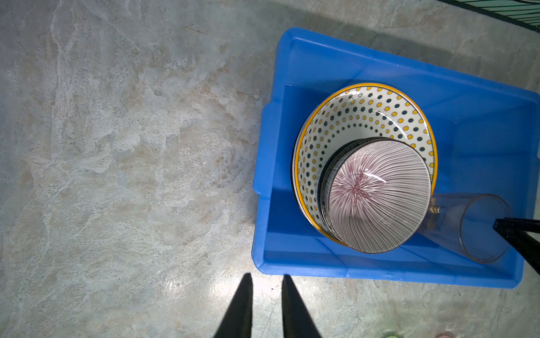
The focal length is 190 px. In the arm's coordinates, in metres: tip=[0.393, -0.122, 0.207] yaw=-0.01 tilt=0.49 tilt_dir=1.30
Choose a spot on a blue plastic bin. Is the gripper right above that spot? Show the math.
Blue plastic bin: at (481, 114)
Where the gripper would land: (246, 210)
Error right in the image ≈ 0.363 m
Error up in the image ≈ 0.138 m
Image right, in the arm's axes = (cos(yaw), sin(yaw)) = (cos(-0.01), sin(-0.01)) = (1.000, -0.010)
Image up, in the arm's axes = (-sin(yaw), cos(yaw)) = (0.010, 1.000)
Move = error right × image right + error up × image up = 0.363 × (1.000, -0.010) + 0.138 × (0.010, 1.000) = (0.364, 0.134) m
Goal = tip + move = (0.393, -0.122) + (0.364, 0.134) = (0.757, 0.012) m
Distance to move = √(0.364² + 0.134²) = 0.388 m
Lined up (within 0.02 m)? 0.388 ≥ 0.02, so no
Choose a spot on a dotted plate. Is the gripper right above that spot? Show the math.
Dotted plate: at (368, 110)
Where the gripper would land: (246, 210)
Error right in the image ≈ 0.172 m
Error up in the image ≈ 0.136 m
Image right, in the arm's axes = (cos(yaw), sin(yaw)) = (cos(-0.01), sin(-0.01)) = (1.000, -0.010)
Image up, in the arm's axes = (-sin(yaw), cos(yaw)) = (0.010, 1.000)
Move = error right × image right + error up × image up = 0.172 × (1.000, -0.010) + 0.136 × (0.010, 1.000) = (0.173, 0.134) m
Goal = tip + move = (0.393, -0.122) + (0.173, 0.134) = (0.566, 0.012) m
Distance to move = √(0.173² + 0.134²) = 0.219 m
Lined up (within 0.02 m)? 0.219 ≥ 0.02, so no
